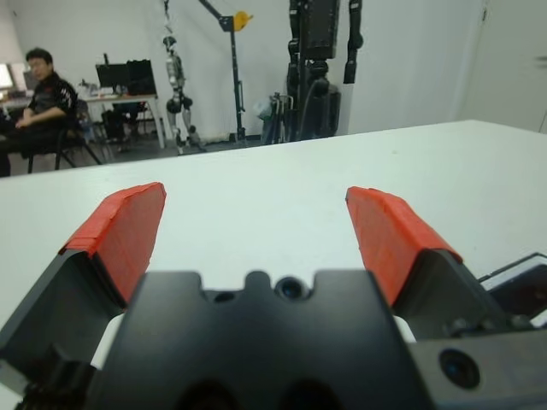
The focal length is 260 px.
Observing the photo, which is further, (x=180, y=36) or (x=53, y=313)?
(x=180, y=36)

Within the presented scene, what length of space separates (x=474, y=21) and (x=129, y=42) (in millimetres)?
4121

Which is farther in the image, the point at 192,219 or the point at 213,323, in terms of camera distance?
the point at 192,219

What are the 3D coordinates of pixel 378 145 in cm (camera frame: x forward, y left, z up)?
(62.9, -29.6, 16.9)

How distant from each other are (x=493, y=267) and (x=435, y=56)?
3.475 m

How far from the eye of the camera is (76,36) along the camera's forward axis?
11.170 ft

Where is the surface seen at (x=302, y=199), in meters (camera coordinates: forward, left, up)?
(0.379, -0.068, 0.023)

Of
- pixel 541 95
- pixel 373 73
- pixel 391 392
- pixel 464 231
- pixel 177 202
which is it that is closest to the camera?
pixel 391 392

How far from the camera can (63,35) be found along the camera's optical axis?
339.0 centimetres

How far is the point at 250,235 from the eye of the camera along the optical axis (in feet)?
0.978

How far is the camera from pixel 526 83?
2214 mm

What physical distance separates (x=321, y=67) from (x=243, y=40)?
1.612 meters

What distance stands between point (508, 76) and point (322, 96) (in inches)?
73.40

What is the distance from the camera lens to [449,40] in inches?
103.84

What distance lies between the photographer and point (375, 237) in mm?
100

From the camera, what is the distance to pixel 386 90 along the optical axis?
287.3cm

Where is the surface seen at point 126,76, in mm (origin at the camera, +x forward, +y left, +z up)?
(3632, 1845, 1960)

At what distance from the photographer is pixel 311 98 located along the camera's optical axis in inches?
87.73

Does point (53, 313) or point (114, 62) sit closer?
point (53, 313)

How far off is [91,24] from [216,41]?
1754mm

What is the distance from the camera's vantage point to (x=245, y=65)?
3322 mm

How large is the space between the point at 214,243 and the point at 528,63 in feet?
11.140

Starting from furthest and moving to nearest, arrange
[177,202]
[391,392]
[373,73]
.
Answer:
[373,73] > [177,202] > [391,392]
